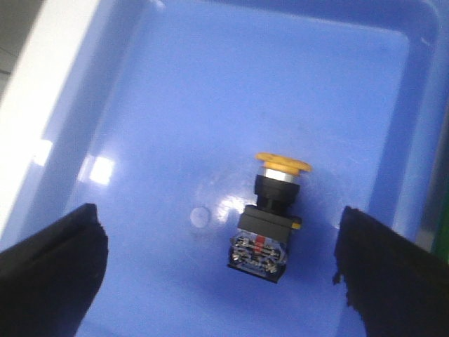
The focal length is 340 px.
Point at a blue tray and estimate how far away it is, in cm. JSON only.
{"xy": [189, 87], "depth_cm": 28.0}
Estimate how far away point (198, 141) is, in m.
0.270
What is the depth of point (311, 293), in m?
0.234
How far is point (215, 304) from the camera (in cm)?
24.5
